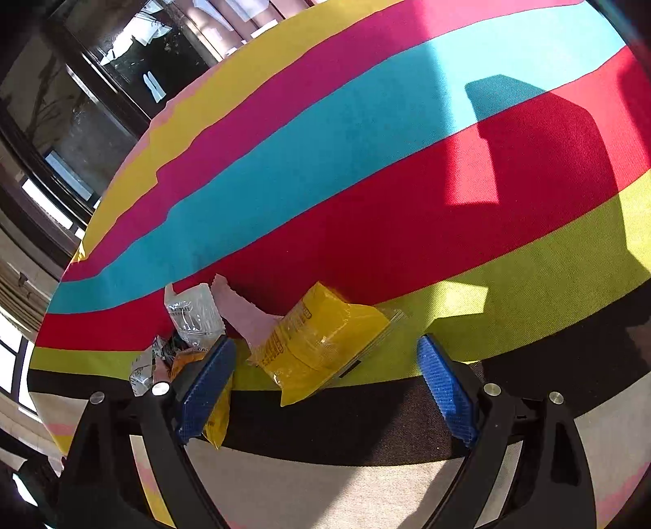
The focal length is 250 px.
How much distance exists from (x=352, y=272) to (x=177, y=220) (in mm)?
165

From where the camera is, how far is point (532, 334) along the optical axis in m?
0.078

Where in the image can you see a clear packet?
[195,313]

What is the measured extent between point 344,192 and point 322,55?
0.326ft

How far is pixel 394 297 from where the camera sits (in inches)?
4.79

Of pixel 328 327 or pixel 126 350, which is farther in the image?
pixel 126 350

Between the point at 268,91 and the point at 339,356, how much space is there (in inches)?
6.81

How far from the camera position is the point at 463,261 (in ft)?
0.344

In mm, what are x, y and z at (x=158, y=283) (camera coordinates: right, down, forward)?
(-179, 14, 223)

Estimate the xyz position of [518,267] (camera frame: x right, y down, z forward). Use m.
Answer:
(0.087, -0.001, 0.089)

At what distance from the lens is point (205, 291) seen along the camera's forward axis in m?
0.160

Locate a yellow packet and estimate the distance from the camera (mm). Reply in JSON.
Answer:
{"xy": [326, 346], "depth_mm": 111}

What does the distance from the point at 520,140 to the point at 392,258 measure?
9.4cm

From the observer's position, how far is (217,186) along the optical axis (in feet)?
0.559

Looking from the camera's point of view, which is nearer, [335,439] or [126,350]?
[335,439]

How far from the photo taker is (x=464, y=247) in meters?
0.104

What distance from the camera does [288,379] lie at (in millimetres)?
116

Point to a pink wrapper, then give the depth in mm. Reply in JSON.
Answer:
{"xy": [244, 313], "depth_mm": 159}

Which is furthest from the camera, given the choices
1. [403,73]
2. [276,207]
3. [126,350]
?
[126,350]

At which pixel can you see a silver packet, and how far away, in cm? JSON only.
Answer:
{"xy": [147, 370], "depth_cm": 19.8}

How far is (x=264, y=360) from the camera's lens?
124 mm
